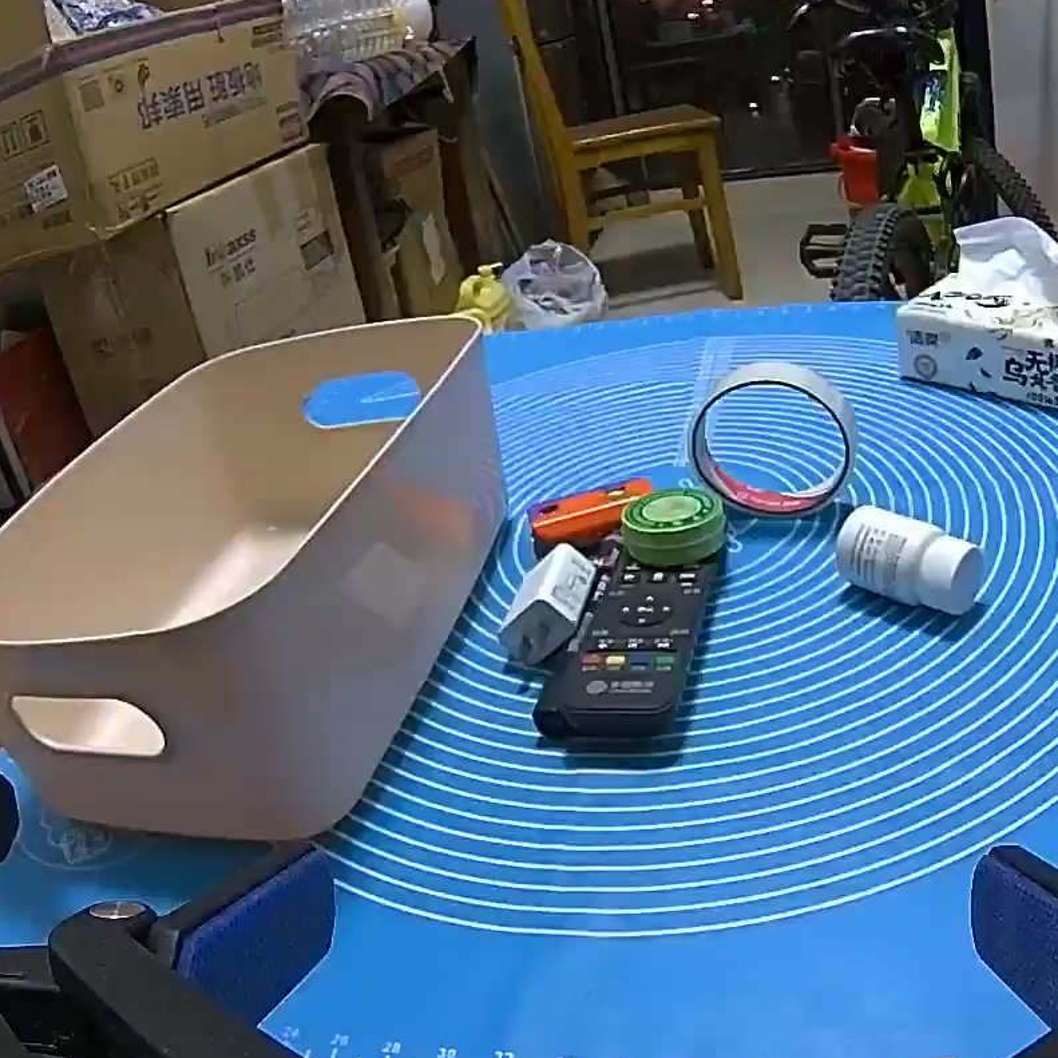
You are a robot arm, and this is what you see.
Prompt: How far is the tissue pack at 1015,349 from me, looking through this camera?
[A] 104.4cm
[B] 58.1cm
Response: [B]

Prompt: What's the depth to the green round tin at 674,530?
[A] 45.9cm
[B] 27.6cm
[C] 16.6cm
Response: [A]

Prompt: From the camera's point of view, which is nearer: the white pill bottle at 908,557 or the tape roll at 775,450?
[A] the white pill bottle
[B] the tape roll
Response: [A]

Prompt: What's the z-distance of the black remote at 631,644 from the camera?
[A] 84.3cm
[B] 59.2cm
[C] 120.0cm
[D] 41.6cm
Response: [D]

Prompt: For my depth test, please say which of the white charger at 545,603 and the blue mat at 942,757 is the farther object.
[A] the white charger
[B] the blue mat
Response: [A]

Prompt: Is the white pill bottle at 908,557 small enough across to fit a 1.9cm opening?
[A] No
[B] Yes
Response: [A]

